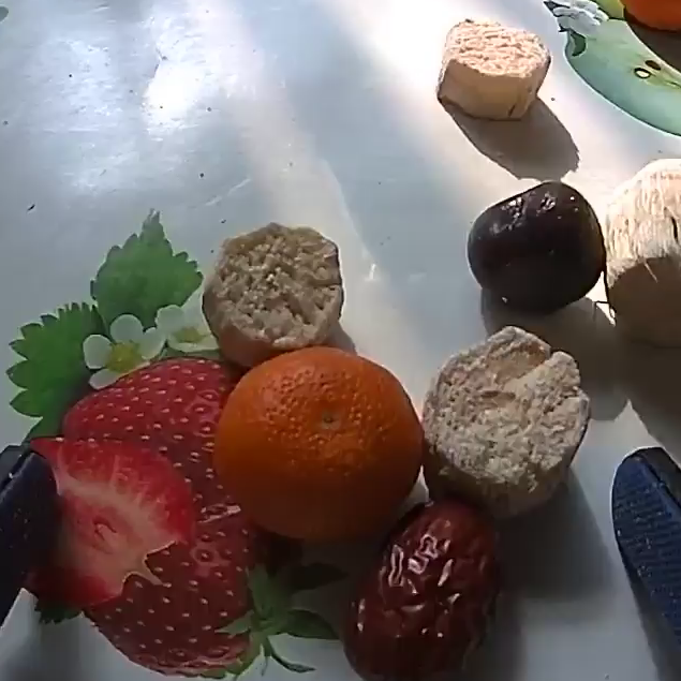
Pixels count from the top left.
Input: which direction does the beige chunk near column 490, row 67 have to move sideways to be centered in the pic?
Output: left
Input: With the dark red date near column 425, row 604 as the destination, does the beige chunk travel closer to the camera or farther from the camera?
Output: closer
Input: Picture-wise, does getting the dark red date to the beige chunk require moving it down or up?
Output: up
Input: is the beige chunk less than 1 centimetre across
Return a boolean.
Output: false
